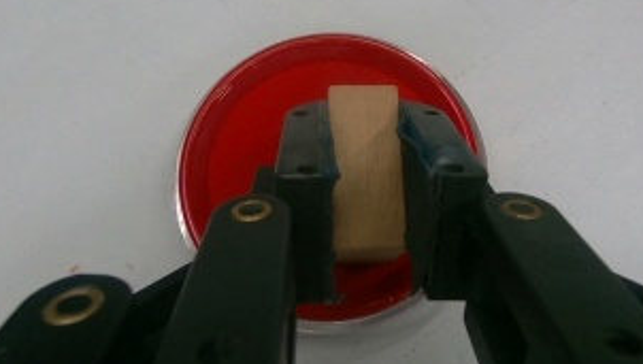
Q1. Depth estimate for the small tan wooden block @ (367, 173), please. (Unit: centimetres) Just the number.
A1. 10.2

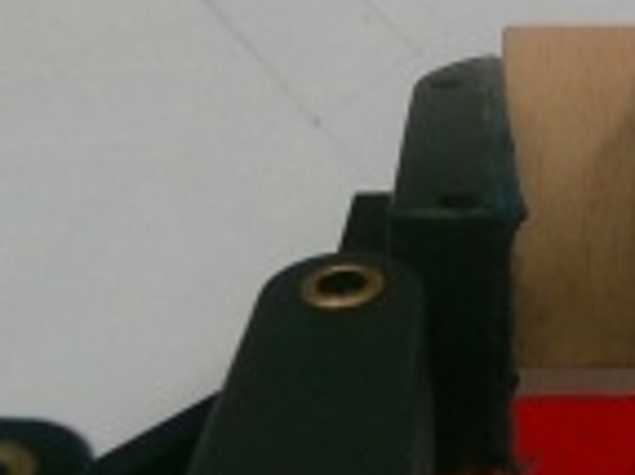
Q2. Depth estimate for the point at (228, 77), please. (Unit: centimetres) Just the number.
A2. 24.8

